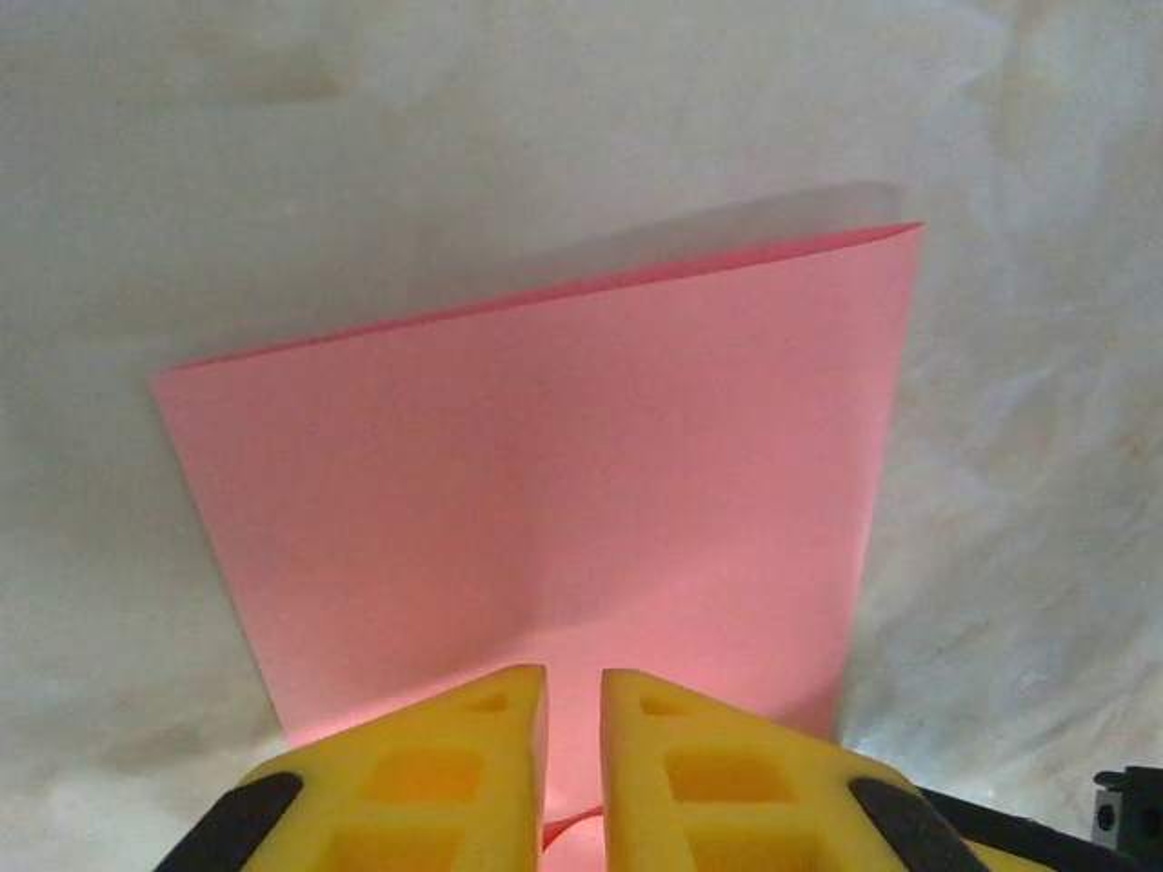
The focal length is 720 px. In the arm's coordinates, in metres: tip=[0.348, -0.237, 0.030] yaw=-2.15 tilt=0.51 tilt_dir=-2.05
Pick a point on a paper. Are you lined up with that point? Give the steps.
Paper: pixel (587, 476)
Where the gripper would land: (533, 647)
Error right in the picture ~ 0.008 m
Error up in the picture ~ 0.027 m
Picture right, in the arm's axes = (cos(yaw), sin(yaw)) = (cos(-2.15), sin(-2.15)) = (-0.547, -0.837)
Picture up, in the arm's axes = (-sin(yaw), cos(yaw)) = (0.837, -0.547)
Move = error right * picture right + error up * picture up = 0.008 * (-0.547, -0.837) + 0.027 * (0.837, -0.547) = (0.018, -0.021) m
Target = tip + move = (0.348, -0.237) + (0.018, -0.021) = (0.366, -0.258) m
Distance to move = sqrt(0.018**2 + (-0.021)**2) = 0.028 m
Lined up (within 0.02 m)? 0.028 >= 0.02, so no
